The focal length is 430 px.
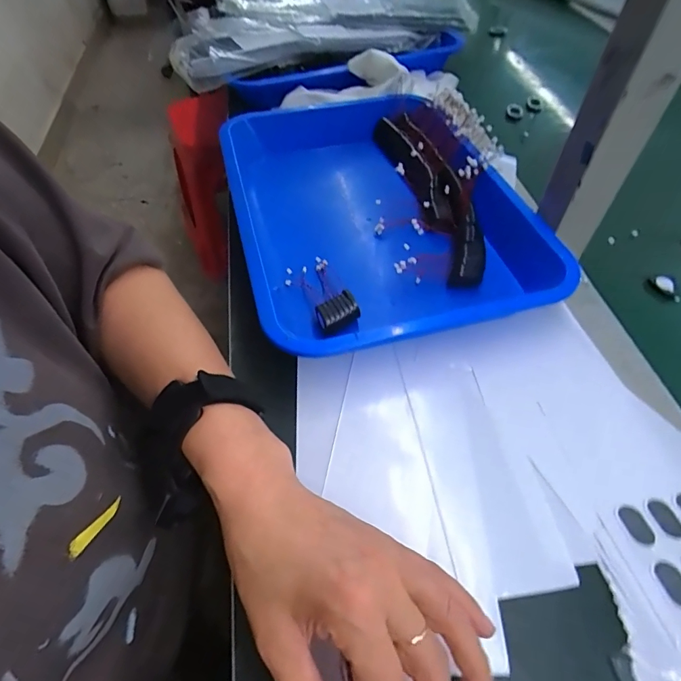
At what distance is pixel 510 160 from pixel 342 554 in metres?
0.516

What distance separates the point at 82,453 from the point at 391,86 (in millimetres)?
547

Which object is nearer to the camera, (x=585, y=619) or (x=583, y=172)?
(x=585, y=619)

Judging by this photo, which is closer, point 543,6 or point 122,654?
point 122,654

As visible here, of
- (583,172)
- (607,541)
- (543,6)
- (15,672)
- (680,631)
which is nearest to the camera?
(15,672)

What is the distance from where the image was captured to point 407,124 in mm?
515

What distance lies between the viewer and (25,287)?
23.1 centimetres

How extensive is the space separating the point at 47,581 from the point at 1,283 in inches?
6.00

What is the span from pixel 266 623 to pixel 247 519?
0.046 m

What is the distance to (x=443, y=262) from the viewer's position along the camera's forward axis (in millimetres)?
398

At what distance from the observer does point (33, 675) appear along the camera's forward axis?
0.695 feet

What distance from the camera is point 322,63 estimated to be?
23.94 inches

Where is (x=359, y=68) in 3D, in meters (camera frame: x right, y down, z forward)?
(0.026, -0.366, 0.580)

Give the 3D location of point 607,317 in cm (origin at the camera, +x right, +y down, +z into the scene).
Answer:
(23.9, -2.0, 38.6)

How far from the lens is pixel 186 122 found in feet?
4.834

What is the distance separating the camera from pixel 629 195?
63.4 centimetres

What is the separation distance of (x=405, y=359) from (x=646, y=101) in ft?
0.819

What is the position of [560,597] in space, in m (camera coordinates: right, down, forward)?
(0.131, 0.153, 0.257)

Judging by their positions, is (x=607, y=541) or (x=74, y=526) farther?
(x=607, y=541)

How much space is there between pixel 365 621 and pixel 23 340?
22.1 centimetres

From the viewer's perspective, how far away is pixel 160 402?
0.267 meters

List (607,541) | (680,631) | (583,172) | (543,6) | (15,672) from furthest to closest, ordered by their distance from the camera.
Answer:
(543,6) > (583,172) > (607,541) > (680,631) > (15,672)

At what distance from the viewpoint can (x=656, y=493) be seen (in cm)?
29.1
